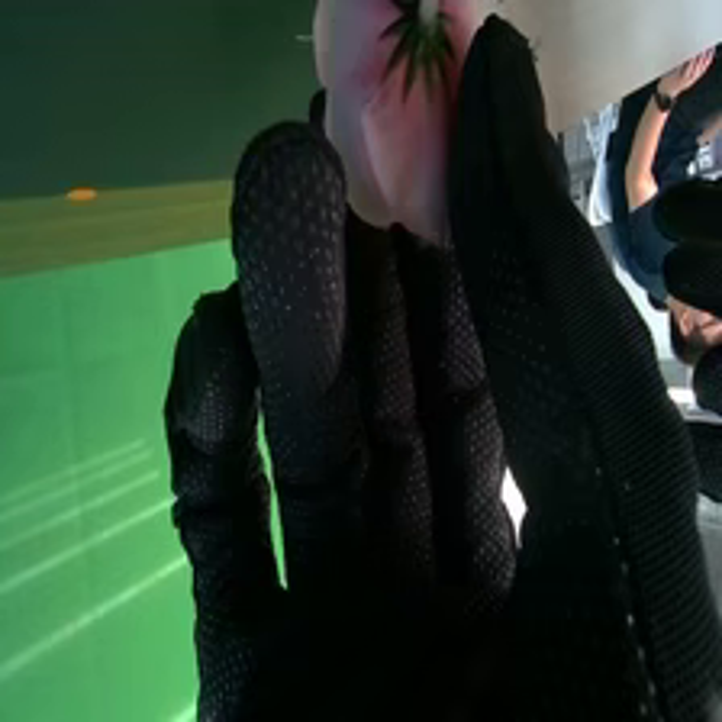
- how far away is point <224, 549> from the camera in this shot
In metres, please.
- Its depth is about 0.095 m.
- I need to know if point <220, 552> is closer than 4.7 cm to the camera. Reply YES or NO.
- NO
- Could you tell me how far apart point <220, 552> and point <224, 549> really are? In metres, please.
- approx 0.001 m
